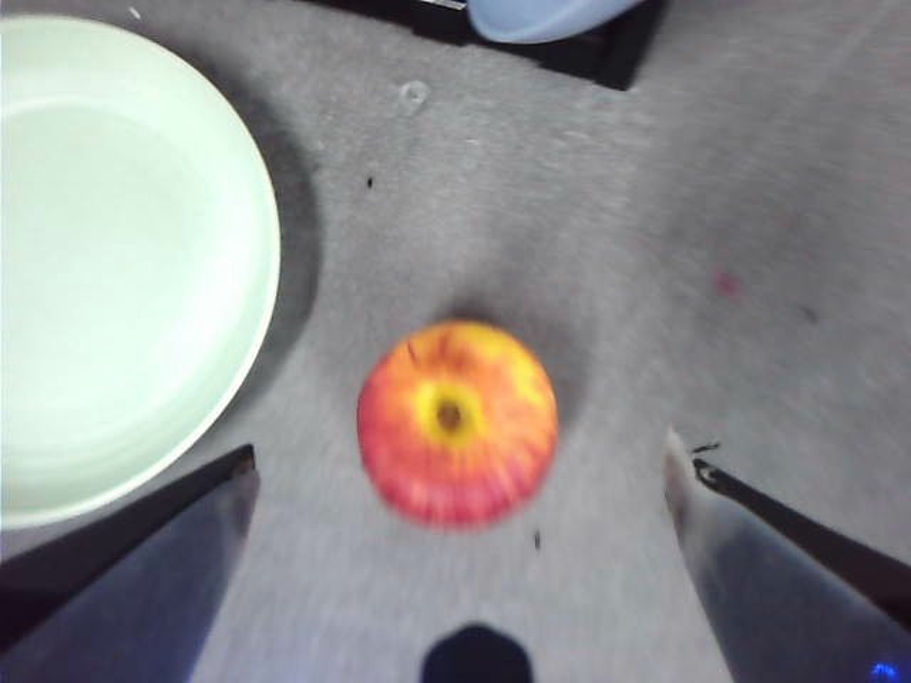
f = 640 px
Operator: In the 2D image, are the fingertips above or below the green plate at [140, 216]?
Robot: The fingertips appear below the green plate at [140, 216] in the 2D image.
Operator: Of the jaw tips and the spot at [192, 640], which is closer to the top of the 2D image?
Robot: The jaw tips are closer to the top edge than the spot at [192, 640].
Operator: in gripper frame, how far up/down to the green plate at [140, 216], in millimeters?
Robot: It's 22 mm up.
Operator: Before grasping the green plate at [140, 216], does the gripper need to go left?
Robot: yes
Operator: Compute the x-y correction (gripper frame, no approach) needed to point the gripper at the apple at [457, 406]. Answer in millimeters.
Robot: Shift 3 mm left and 23 mm down.
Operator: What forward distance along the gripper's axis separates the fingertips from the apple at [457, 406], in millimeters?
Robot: 70 mm from the fingertips.
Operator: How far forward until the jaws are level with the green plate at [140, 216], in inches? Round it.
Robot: 6 in in the pointing direction.
